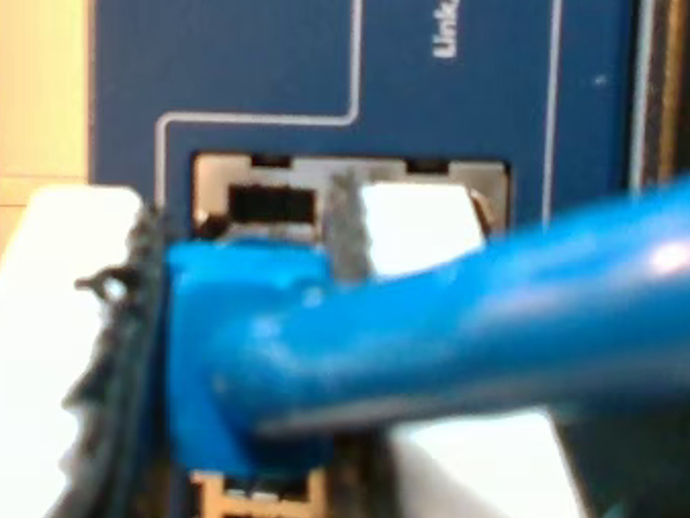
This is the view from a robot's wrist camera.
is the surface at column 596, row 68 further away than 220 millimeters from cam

no

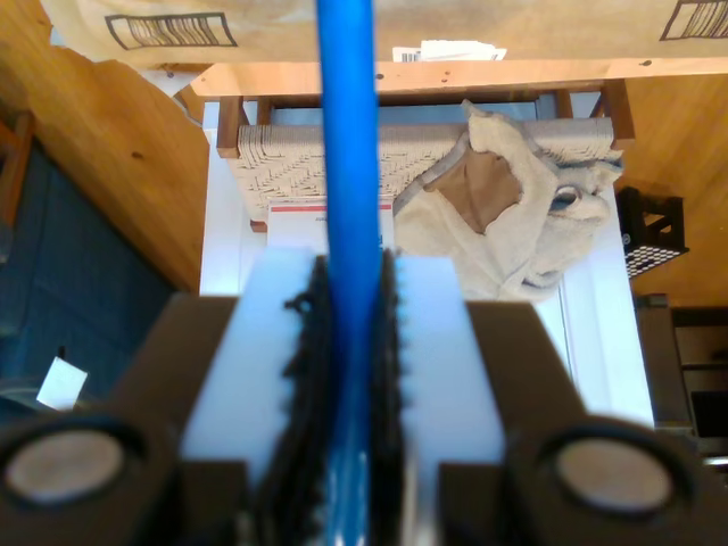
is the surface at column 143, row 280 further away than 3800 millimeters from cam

no

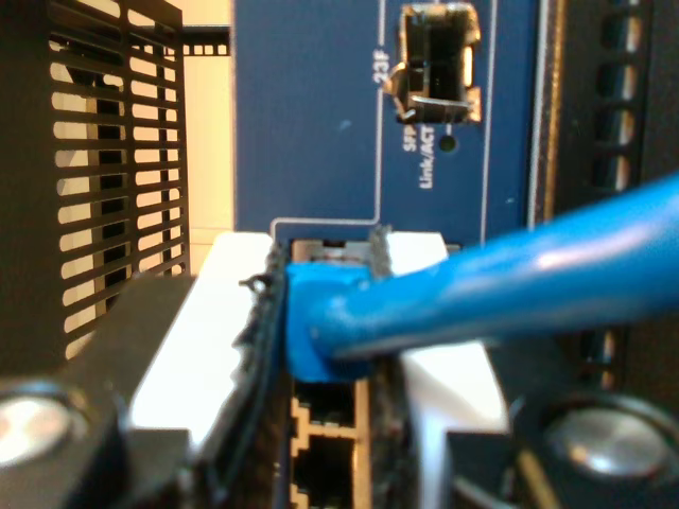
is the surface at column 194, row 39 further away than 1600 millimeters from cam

no

